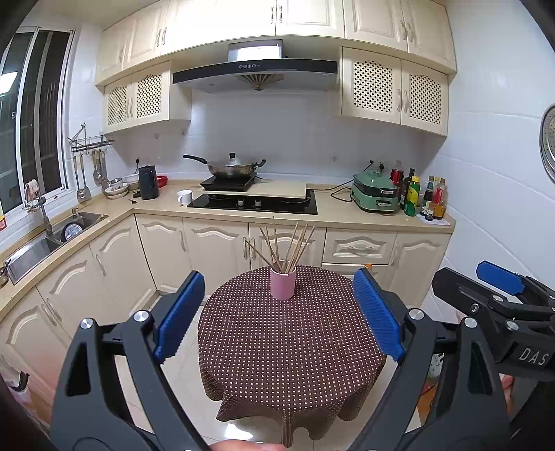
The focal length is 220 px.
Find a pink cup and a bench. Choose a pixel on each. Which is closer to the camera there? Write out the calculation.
Pink cup: pixel (283, 285), depth ≈ 62.9 cm
Bench: pixel (284, 347), depth ≈ 47.9 cm
Comparison: 47.9 < 62.9
Answer: bench
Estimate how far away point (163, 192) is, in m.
1.444
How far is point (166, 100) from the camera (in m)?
1.116
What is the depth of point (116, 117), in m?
1.183
